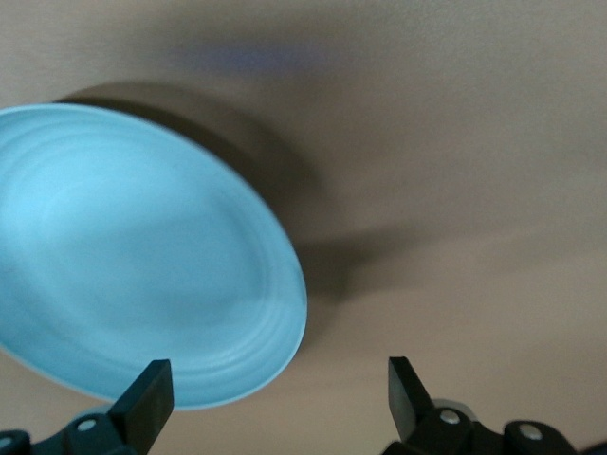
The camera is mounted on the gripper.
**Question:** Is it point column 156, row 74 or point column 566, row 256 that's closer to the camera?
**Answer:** Point column 156, row 74

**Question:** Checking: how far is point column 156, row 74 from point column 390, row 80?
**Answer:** 10.2 cm

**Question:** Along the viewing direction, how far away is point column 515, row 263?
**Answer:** 19.6 cm

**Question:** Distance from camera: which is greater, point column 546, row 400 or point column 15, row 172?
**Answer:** Point column 546, row 400

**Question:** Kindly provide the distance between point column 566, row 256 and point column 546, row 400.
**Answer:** 12.4 cm

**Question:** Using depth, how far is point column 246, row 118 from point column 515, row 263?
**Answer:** 15.8 cm

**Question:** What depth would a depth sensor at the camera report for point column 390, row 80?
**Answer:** 15.4 cm

